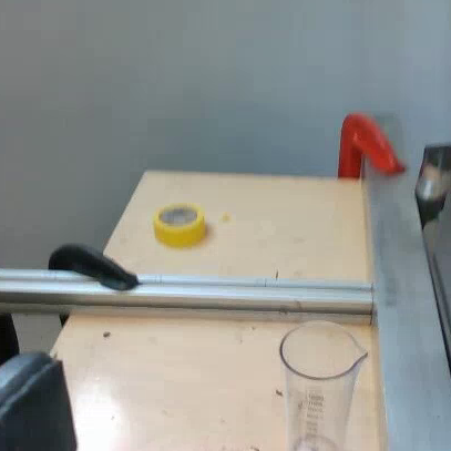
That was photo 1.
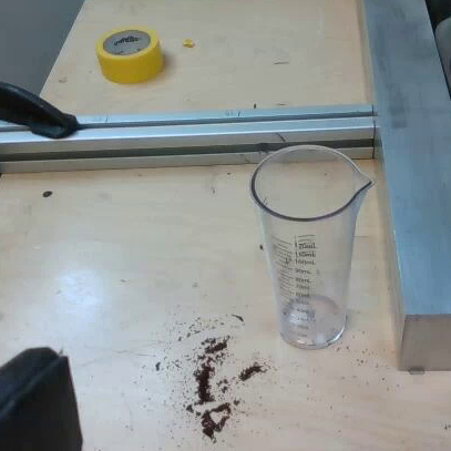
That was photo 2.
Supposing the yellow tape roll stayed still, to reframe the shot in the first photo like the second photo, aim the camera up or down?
Down.
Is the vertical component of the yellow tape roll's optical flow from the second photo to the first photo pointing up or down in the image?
Down.
